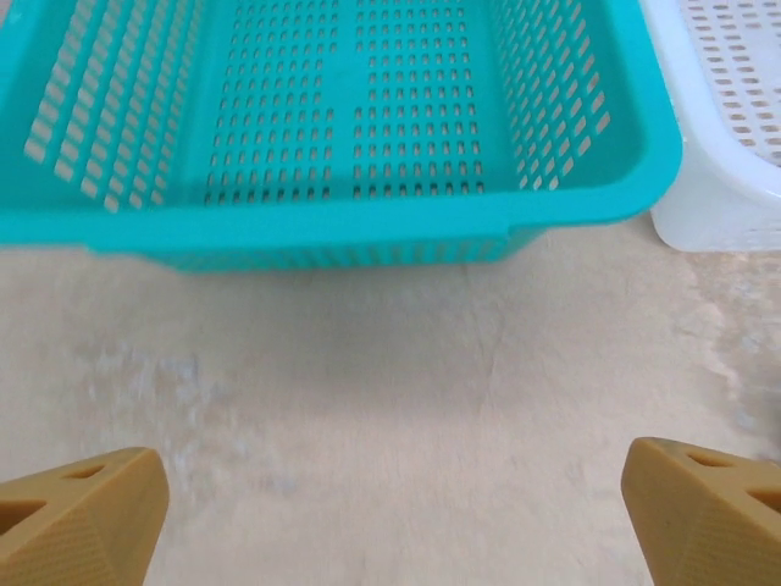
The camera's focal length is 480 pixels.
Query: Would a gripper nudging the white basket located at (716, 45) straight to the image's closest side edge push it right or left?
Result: right
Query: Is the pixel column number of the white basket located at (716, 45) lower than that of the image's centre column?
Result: no
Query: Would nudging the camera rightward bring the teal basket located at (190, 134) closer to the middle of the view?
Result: no
